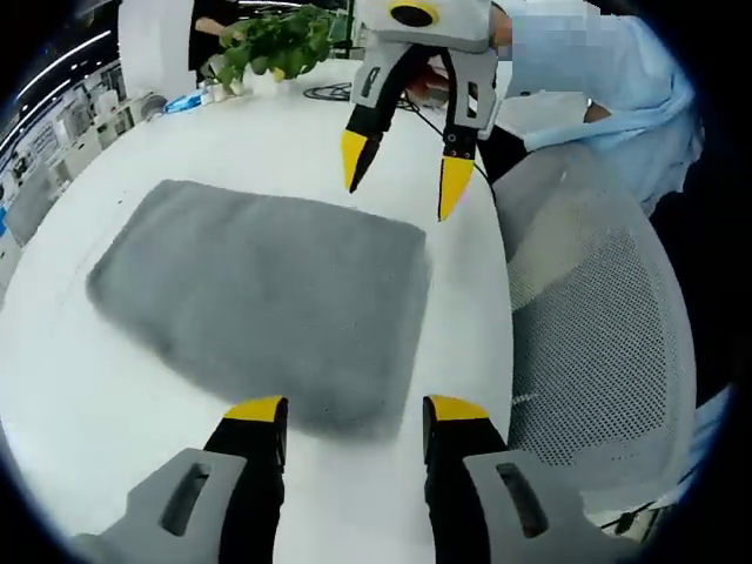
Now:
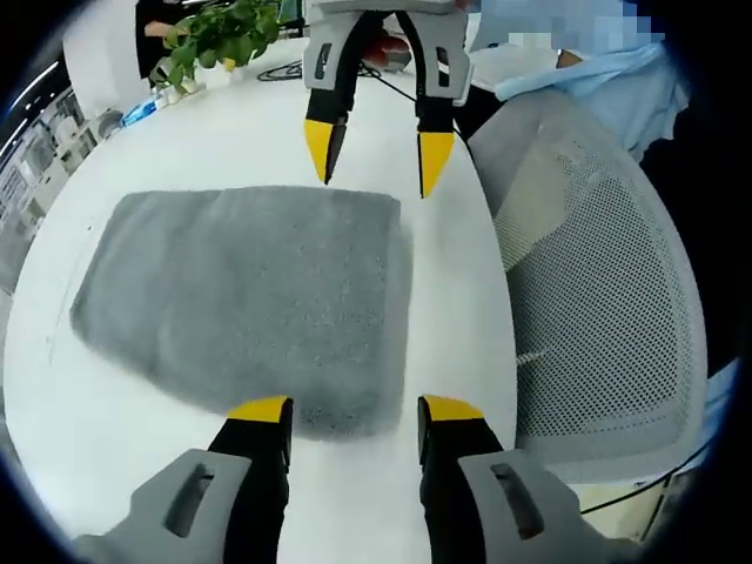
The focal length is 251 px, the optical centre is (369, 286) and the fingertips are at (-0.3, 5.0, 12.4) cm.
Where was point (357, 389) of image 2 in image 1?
[364, 394]
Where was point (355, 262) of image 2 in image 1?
[376, 280]
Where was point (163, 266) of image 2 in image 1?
[191, 253]
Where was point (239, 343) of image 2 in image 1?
[256, 338]
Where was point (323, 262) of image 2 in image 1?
[346, 275]
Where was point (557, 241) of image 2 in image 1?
[564, 286]
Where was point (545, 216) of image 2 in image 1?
[556, 262]
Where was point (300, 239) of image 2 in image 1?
[327, 251]
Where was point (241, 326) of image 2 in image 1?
[260, 322]
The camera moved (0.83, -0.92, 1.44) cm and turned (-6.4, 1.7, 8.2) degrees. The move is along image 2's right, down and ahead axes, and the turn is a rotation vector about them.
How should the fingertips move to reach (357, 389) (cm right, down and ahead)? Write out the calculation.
Same point in image 1: (364, 394)
Lens distortion: too large to triangulate
Depth by eye ≈ 15.2 cm
Right of the camera ≈ -0.8 cm
Down from the camera ≈ 6.6 cm
From the fingertips = (right, down, depth) - fingertips = (-0.8, 6.6, 15.2) - (-0.3, 5.0, 12.4) = (-0.5, 1.6, 2.8) cm
Between the fingers? no
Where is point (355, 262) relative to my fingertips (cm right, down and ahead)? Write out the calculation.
Same point in image 1: (376, 280)
Lens distortion: small
Without the rotation = (376, 280) rotated by (6.4, -1.7, -8.2) degrees = (366, 251)
Shift in x = 366 - 355 = 11 px
Pixels from centre = 366 - 369 = -3 px
Depth = (focal length * move right - pixels from centre * move ahead) / shift = (251 * 0.83 - (-3) * 1.44) / 11 = (208.33 - (-4.32)) / 11 = 212.65 / 11 = 19.3 cm
Right of the camera = (x - centre x) * depth / focal length = (355 - 369) * 19.3 / 251 = -1.1 cm
Down from the camera = (y - centre y) * depth / focal length = (262 - 286) * 19.3 / 251 = -1.8 cm
From the fingertips = (right, down, depth) - fingertips = (-1.1, -1.8, 19.3) - (-0.3, 5.0, 12.4) = (-0.8, -6.8, 6.9) cm
Between the fingers? no
